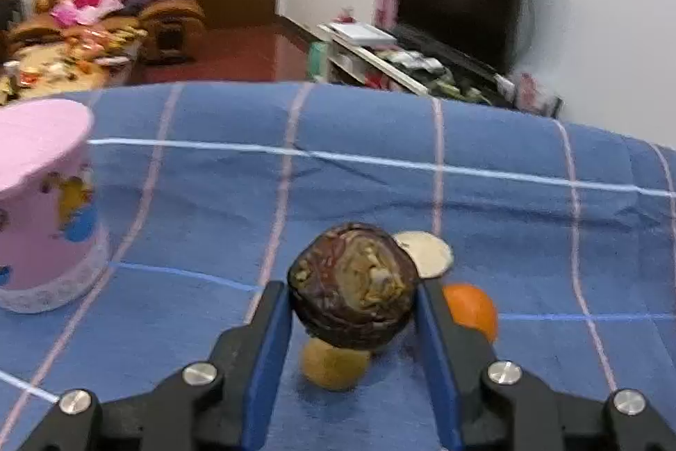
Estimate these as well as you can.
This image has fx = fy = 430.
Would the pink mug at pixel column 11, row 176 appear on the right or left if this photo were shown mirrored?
right
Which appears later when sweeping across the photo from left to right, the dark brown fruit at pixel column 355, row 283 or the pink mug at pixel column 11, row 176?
the dark brown fruit
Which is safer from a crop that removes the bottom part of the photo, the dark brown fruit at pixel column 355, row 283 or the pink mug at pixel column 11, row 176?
the pink mug
